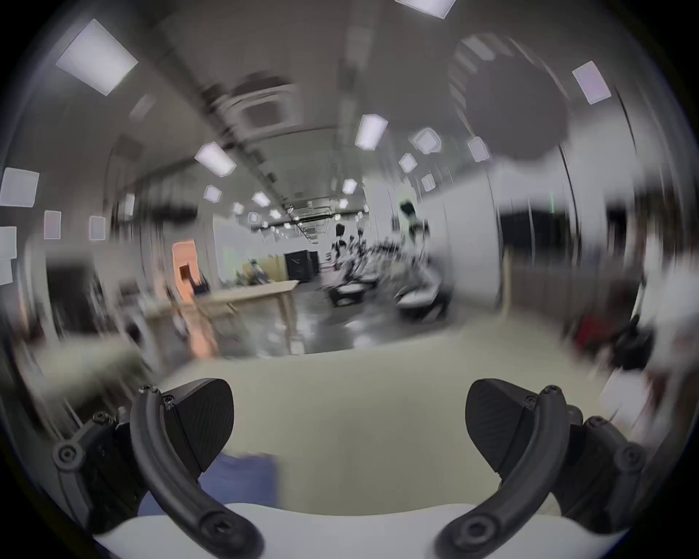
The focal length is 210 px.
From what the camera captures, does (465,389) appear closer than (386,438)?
No

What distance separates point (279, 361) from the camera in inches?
37.63

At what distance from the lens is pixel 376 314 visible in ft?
10.758

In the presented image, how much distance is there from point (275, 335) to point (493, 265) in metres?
3.089

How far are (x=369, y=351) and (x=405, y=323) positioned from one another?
5.279 feet

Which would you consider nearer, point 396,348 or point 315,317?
point 396,348

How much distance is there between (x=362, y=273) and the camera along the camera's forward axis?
5.170 metres

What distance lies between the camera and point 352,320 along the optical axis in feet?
10.113

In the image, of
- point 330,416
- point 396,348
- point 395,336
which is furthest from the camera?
point 395,336

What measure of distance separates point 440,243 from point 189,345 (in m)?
4.204

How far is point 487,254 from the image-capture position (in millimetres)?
2463

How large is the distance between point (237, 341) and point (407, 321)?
218.2 cm

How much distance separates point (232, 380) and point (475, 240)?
318.9 cm

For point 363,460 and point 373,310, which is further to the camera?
point 373,310

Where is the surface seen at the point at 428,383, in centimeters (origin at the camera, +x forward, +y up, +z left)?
(71.6, -40.7, -31.1)

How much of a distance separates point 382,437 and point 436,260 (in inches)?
140.81

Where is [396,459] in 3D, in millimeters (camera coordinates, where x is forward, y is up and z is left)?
(388, -453, -118)

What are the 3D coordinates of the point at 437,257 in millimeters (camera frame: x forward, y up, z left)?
(3583, 424, -1610)

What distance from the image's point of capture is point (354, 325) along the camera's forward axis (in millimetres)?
2852

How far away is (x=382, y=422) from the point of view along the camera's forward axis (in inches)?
21.09

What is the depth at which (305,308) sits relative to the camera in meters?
3.983

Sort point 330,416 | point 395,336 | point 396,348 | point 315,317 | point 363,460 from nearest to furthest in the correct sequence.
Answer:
point 363,460, point 330,416, point 396,348, point 395,336, point 315,317

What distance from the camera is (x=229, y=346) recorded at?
216.3 centimetres
